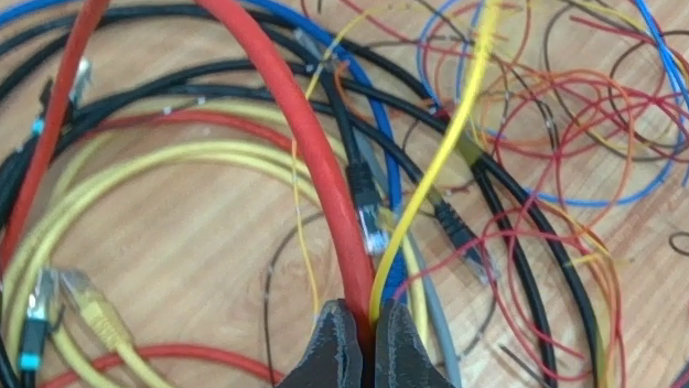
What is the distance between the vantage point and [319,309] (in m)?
0.332

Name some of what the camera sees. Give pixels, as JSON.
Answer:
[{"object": "yellow wire", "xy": [470, 97]}]

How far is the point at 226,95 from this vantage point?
0.368 m

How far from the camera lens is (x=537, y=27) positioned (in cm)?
41.4

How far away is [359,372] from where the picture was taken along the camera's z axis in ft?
0.344

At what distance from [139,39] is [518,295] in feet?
0.781

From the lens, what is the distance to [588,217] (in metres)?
0.364

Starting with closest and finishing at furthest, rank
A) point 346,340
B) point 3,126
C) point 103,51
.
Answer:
1. point 346,340
2. point 3,126
3. point 103,51

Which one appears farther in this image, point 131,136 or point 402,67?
point 402,67

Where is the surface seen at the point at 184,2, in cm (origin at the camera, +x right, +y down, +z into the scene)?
(-8.7, -10.4, 40.0)

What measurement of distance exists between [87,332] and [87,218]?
0.181 ft

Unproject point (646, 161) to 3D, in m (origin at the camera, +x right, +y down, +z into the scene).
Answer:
(0.164, -0.017, 0.382)

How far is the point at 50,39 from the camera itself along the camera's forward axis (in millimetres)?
385

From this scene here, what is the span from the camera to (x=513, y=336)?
0.333 metres

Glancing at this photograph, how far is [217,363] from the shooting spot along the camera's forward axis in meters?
0.317

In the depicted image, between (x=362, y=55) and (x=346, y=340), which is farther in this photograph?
(x=362, y=55)

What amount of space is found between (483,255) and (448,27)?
0.139m
